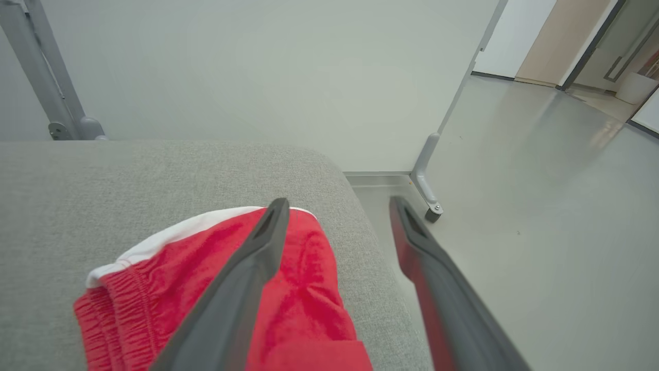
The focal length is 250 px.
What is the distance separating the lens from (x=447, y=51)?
2.134ft

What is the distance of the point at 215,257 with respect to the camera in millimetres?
174

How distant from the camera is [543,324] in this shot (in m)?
0.626

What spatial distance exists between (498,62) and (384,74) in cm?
242.2

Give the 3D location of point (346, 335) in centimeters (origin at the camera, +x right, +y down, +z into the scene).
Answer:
(1.2, 9.2, 15.6)

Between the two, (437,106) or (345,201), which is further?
(437,106)

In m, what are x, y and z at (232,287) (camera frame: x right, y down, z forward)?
(-0.026, 0.028, 0.069)

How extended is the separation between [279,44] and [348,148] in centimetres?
34.8

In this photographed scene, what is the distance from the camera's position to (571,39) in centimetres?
238.2

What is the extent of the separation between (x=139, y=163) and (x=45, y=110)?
0.466m

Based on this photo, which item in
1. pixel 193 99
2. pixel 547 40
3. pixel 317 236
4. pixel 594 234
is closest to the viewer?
pixel 317 236

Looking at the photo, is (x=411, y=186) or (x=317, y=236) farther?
(x=411, y=186)

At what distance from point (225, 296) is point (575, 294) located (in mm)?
1031

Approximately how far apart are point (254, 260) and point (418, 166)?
0.872 metres

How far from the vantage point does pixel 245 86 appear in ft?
1.969

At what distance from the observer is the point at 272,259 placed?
0.086 m

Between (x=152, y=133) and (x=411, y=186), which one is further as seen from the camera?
(x=411, y=186)

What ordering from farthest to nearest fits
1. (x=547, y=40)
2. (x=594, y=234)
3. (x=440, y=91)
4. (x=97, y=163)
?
1. (x=547, y=40)
2. (x=594, y=234)
3. (x=440, y=91)
4. (x=97, y=163)

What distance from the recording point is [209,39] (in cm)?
52.2

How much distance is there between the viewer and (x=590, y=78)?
8.443 ft

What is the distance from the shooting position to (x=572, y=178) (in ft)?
3.878

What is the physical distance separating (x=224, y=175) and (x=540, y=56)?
332.4cm

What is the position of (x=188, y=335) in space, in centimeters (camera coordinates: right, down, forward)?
(-3.1, 3.4, 5.6)
